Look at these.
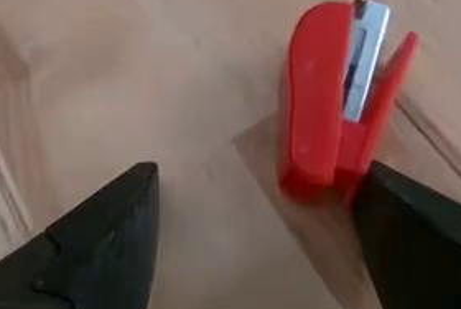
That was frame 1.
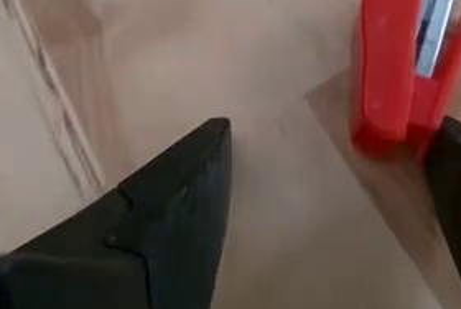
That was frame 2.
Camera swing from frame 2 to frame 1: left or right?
Right
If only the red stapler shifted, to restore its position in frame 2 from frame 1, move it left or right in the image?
Right
